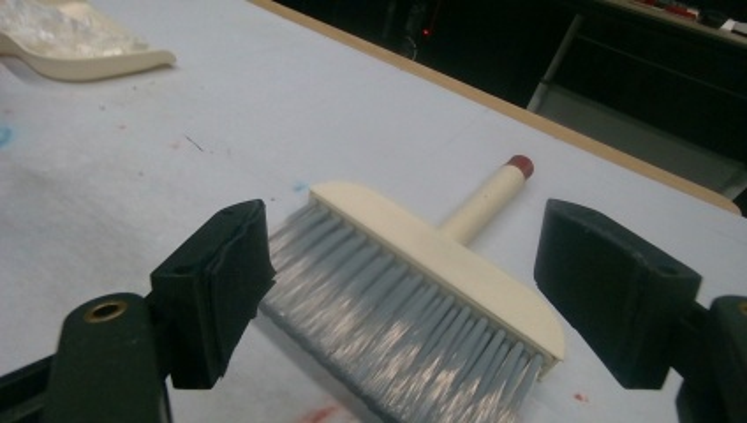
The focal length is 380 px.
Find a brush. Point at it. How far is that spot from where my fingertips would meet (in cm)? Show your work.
Where the fingertips would meet: pixel (403, 233), depth ≈ 11.2 cm
Brush: pixel (423, 291), depth ≈ 20.0 cm
Ahead = object depth - fingertip depth = 20.0 - 11.2 = 8.8 cm
Right of the fingertips ≈ 1.8 cm
Down from the fingertips ≈ 3.6 cm
Distance = sqrt(ahead^2 + right^2 + down^2) = sqrt(8.8^2 + 1.8^2 + 3.6^2) = 9.7 cm
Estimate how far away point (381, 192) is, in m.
0.28
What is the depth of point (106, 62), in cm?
31.0
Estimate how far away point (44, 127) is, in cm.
25.6
